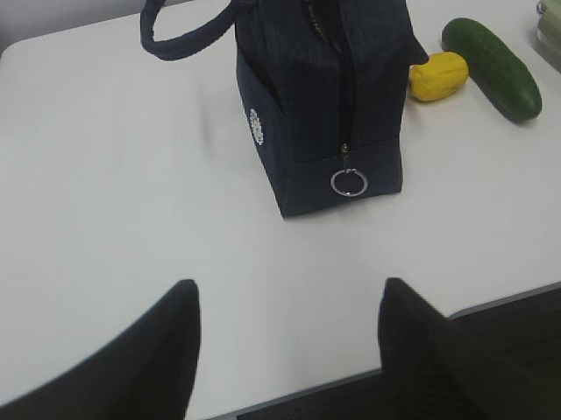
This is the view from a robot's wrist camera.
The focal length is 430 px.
Suppose the image is rotated 180 degrees. Which of the handle strap at pixel (176, 48) or the small white round logo at pixel (254, 118) would end up nearer the bottom edge?
Options: the small white round logo | the handle strap

the handle strap

If you scatter-plot the objects' pixel coordinates on matplotlib's default y-up axes without inverting them, which of the small white round logo at pixel (254, 118) or the handle strap at pixel (176, 48) is plotted lower?
Options: the handle strap | the small white round logo

the handle strap

